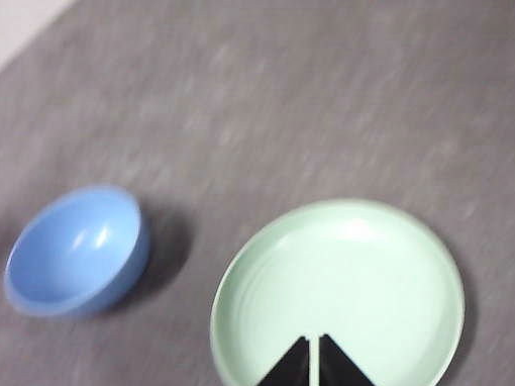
Test item: indicate whether the bowl at pixel x=75, y=250 is located left or right of the gripper.
(A) left (B) right
A
Along the gripper's forward direction, how far do the fingertips have left to the plate at pixel x=340, y=297?
(A) 114 cm (B) 24 cm (C) 248 cm (D) 52 cm
B
I want to know how far the bowl at pixel x=75, y=250 is from the camera.
(A) 94 cm (B) 25 cm (C) 48 cm
C
